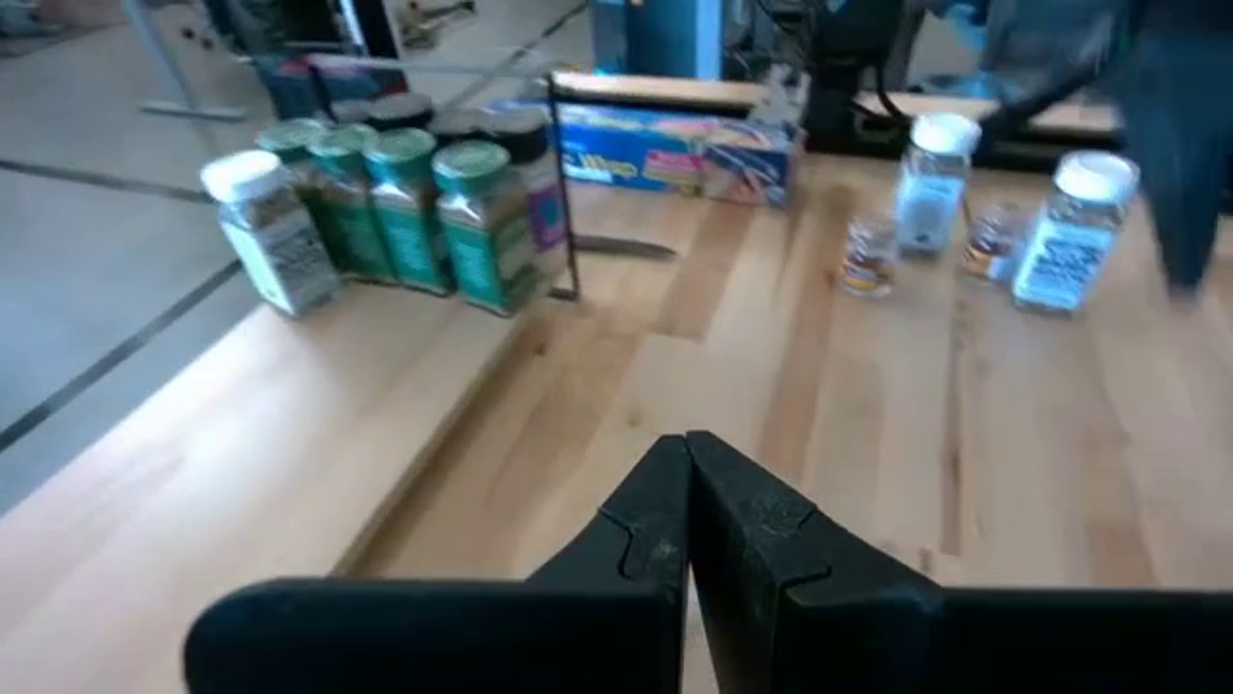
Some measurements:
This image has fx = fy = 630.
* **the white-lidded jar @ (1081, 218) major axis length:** 4.4 in.
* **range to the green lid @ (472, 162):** 14.6 in.
